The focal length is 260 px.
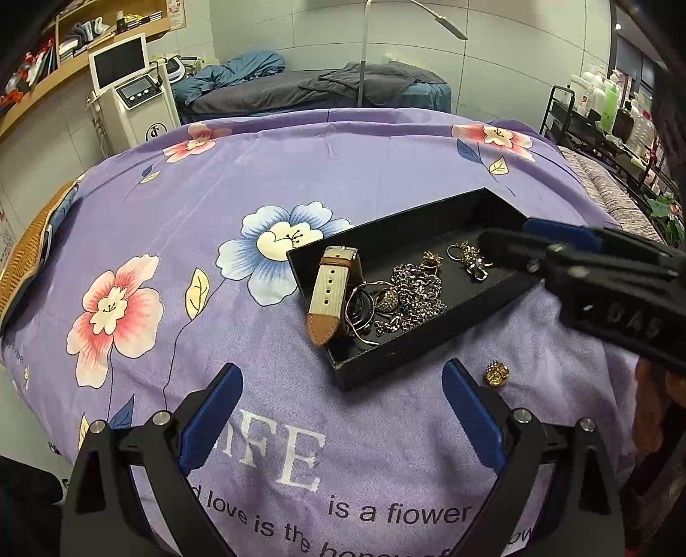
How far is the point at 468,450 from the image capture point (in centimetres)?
12.2

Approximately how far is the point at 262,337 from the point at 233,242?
0.12m

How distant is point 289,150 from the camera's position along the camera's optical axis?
38.2 centimetres

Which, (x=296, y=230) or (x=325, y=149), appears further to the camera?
(x=325, y=149)

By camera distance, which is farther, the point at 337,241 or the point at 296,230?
the point at 296,230

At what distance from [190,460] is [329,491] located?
93 mm

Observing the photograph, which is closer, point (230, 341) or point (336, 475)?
point (336, 475)

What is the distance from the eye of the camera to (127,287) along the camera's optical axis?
0.703 feet

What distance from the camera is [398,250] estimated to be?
0.717 ft

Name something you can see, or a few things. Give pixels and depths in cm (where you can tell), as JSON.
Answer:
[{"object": "black cart", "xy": [600, 124]}, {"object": "silver chain", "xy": [411, 295]}, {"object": "woven pillow", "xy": [30, 253]}, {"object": "black open jewelry box", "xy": [388, 231], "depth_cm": 20.1}, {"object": "screen", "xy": [129, 89]}, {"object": "bedspread", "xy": [299, 171], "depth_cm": 33.4}]

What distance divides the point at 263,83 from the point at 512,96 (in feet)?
4.22

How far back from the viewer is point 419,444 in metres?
0.13

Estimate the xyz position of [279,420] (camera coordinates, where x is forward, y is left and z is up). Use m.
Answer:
(0.142, 0.038, -0.079)

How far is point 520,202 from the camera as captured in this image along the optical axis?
25.1 centimetres

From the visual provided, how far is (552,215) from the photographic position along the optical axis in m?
0.23

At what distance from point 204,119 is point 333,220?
1.51 meters

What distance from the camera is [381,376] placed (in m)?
0.16

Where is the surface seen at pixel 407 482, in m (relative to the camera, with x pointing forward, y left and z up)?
(0.117, -0.037, -0.109)
